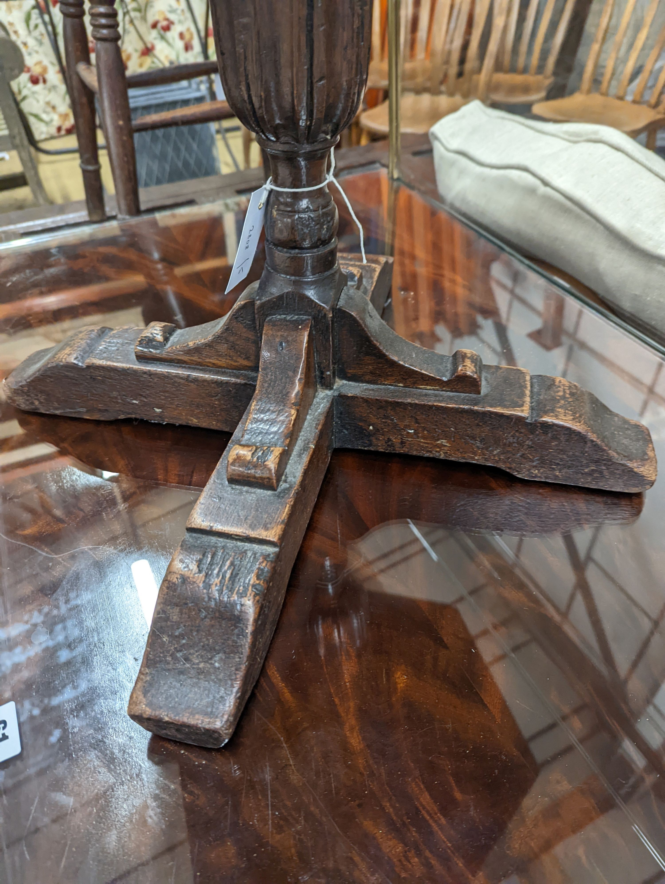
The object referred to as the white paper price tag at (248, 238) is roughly 0.065 m long.
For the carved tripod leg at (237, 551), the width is 0.054 m.
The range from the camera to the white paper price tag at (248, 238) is 0.561 m.
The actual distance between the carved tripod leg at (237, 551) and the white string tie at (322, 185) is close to 0.200 m.
